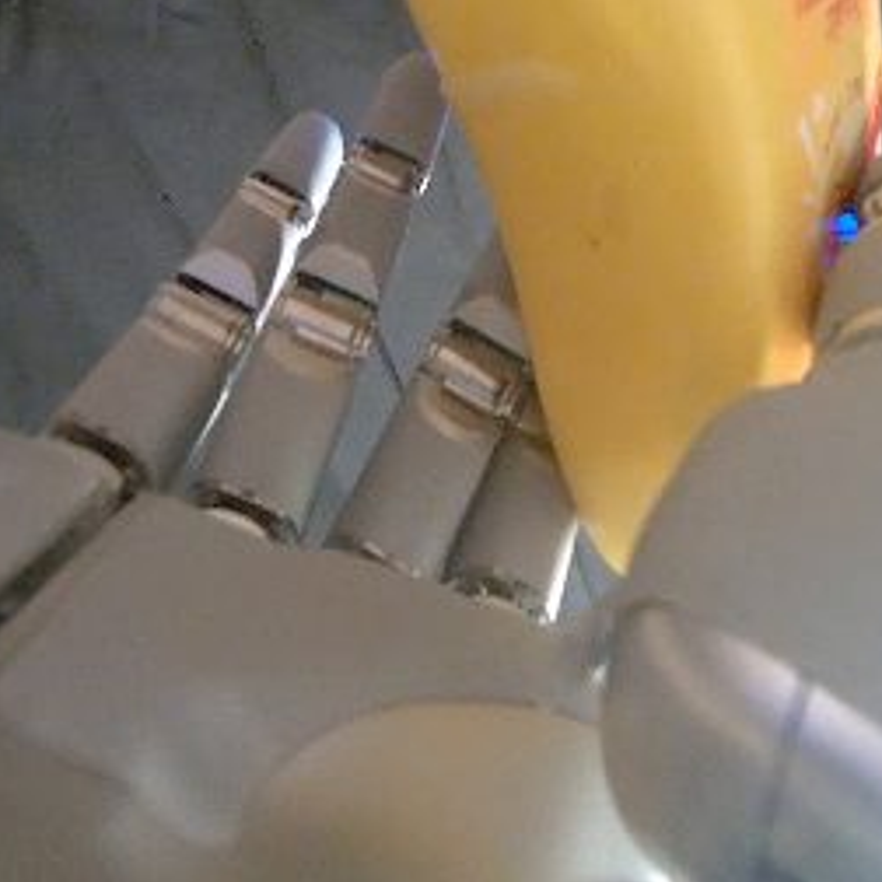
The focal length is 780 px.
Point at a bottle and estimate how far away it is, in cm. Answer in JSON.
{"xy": [638, 99], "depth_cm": 8.7}
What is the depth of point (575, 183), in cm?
9.4
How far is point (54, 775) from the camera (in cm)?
5.7
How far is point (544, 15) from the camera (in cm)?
8.4
